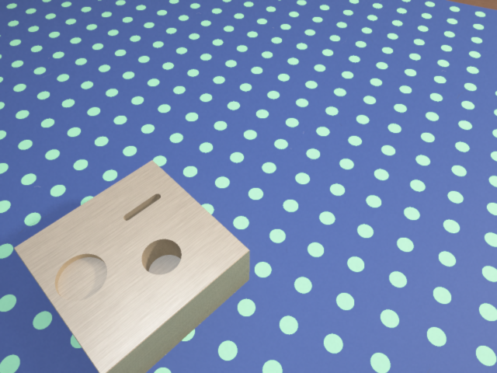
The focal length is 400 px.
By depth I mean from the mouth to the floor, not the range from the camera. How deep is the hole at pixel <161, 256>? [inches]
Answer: 1 inch
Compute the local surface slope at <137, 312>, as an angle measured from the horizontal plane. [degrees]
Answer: 0 deg
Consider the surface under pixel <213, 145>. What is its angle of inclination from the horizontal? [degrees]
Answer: 0 deg
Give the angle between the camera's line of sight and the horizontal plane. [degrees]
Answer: 53 deg
